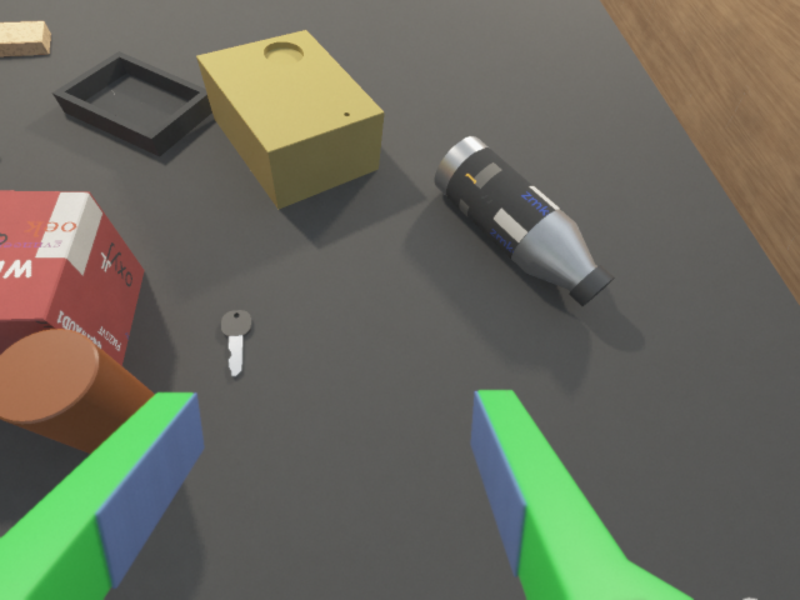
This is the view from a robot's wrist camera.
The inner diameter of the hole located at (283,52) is 3.2 cm.
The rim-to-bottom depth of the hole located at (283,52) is 0.5 cm.
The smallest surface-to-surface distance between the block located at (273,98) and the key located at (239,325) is 9.5 cm.
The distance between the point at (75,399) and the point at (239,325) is 11.2 cm.
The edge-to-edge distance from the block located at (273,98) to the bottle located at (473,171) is 5.3 cm.
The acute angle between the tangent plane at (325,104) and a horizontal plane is 0°.
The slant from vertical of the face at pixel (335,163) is 0°.
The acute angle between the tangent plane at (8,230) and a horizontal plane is 0°.
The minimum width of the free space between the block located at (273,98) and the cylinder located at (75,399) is 16.1 cm.
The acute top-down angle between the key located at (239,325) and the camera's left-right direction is 82°.
